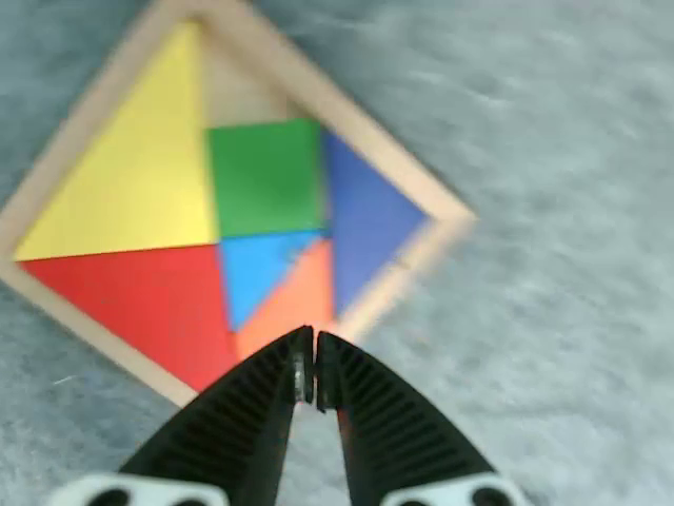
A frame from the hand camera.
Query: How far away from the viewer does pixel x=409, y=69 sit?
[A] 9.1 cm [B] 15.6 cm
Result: [B] 15.6 cm
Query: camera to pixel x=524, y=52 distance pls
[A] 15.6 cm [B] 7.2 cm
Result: [A] 15.6 cm
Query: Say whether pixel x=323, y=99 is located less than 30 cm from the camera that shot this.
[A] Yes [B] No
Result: [A] Yes
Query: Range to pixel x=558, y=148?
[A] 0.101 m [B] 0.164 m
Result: [B] 0.164 m
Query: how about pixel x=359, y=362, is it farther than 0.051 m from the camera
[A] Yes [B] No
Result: [A] Yes
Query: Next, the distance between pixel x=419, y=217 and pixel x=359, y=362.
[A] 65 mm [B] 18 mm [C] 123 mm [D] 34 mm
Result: [A] 65 mm
